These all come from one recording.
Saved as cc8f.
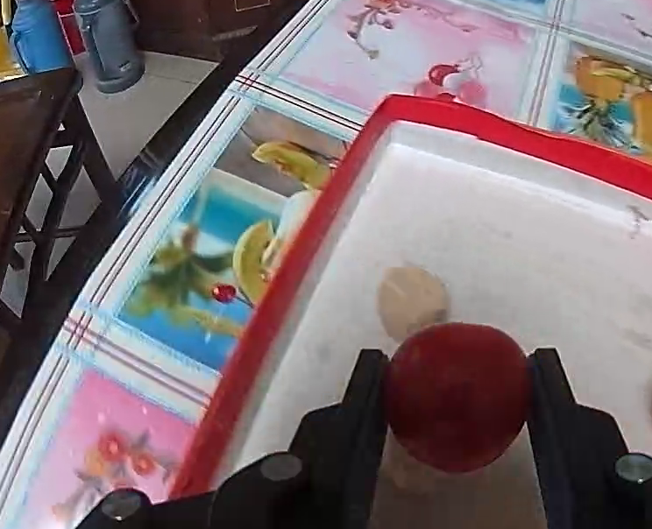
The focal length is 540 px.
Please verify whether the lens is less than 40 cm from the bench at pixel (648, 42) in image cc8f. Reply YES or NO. YES
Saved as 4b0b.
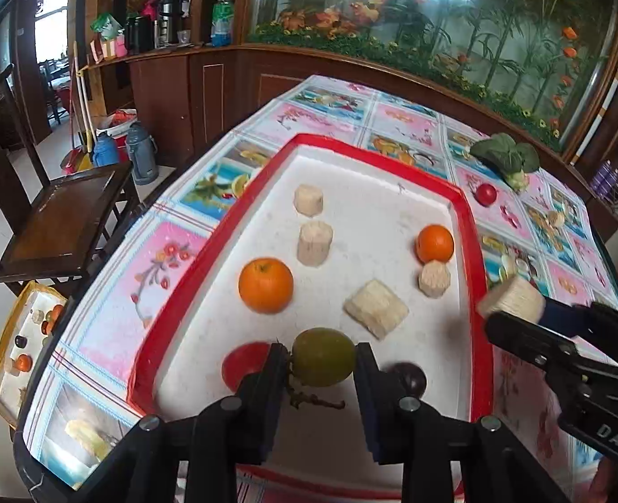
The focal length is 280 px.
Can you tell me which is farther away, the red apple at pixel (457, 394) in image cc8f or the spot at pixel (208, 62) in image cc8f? the spot at pixel (208, 62) in image cc8f
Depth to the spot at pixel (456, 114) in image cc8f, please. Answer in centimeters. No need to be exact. 22 cm
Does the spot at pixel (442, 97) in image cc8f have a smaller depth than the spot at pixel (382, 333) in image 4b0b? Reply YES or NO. NO
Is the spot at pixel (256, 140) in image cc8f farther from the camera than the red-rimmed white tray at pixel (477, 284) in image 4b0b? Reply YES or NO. YES
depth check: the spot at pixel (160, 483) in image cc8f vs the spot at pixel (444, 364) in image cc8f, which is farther the spot at pixel (160, 483) in image cc8f
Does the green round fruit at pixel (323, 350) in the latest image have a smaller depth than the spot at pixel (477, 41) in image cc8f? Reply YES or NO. YES
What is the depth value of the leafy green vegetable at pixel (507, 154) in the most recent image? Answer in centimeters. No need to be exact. 37 cm
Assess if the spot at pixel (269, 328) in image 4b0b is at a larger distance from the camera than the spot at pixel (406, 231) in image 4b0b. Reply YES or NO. NO
